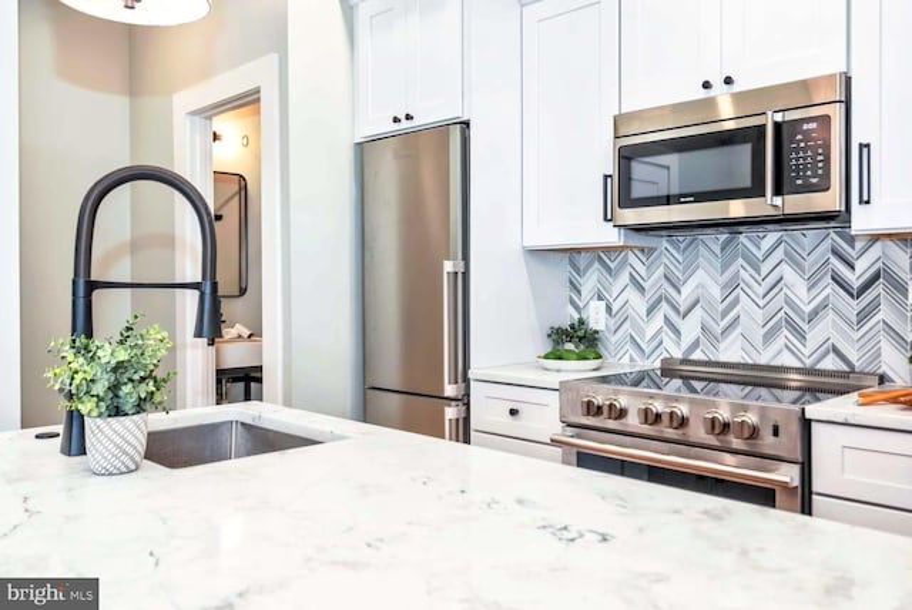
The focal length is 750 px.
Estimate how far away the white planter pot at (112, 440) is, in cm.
130.0
